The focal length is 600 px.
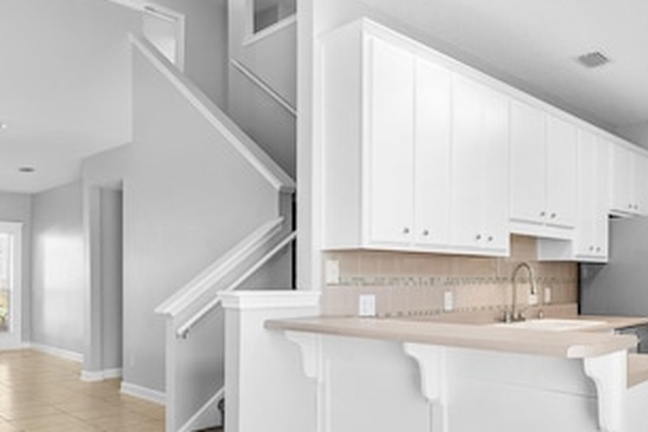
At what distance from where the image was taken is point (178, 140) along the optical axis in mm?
6037

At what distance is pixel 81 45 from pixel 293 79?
230cm

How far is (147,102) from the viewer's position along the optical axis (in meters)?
6.65

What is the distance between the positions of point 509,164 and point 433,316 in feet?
3.53

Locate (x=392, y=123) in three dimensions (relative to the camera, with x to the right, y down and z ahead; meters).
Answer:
(0.35, -0.44, 3.01)

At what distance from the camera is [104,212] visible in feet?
25.6

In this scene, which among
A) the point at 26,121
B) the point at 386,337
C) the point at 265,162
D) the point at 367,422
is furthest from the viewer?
the point at 26,121

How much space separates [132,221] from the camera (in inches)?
263

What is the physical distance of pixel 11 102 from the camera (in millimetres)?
6188

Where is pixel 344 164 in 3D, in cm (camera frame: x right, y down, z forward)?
(11, -24, 300)

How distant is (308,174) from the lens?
10.3ft

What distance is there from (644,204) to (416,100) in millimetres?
3257

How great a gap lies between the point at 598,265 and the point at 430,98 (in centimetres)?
263

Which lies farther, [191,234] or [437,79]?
[191,234]

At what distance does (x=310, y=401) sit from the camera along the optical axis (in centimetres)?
283

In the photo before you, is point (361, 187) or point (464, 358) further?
point (361, 187)

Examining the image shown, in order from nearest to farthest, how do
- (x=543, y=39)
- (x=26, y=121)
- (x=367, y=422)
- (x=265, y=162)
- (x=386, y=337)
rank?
1. (x=386, y=337)
2. (x=367, y=422)
3. (x=543, y=39)
4. (x=265, y=162)
5. (x=26, y=121)

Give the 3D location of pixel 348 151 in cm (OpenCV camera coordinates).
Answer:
(13, -30, 298)

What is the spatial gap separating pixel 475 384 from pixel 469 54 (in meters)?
2.56

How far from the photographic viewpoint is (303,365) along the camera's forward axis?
2793 mm

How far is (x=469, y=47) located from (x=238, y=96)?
3.22 m

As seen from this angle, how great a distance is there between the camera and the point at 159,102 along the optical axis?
21.1 ft
